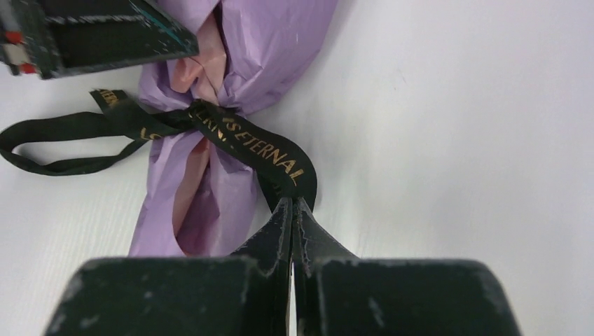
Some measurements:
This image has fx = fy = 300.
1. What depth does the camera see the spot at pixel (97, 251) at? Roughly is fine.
About 26 cm from the camera.
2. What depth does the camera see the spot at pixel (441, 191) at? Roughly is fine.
About 25 cm from the camera.
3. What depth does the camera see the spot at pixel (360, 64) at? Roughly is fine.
About 27 cm from the camera.
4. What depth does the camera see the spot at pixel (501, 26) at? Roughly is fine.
About 26 cm from the camera.
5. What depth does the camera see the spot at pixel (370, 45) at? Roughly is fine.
About 27 cm from the camera.
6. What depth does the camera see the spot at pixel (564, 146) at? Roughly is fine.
About 24 cm from the camera.
